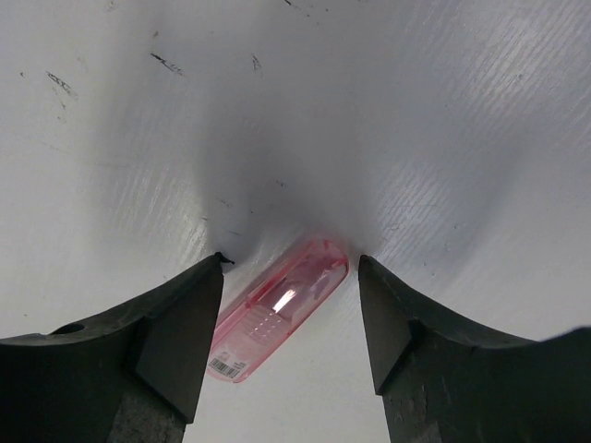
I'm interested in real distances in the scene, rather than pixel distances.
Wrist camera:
The point at <370, 113> and the point at <227, 261> sit about 80 millimetres from each other.
Of the point at <423, 55> and the point at <5, 175>, the one farther from the camera is the point at <5, 175>.
Measured in 3D, the distance from the point at <429, 228> to the point at <423, 55> is 62 millimetres.
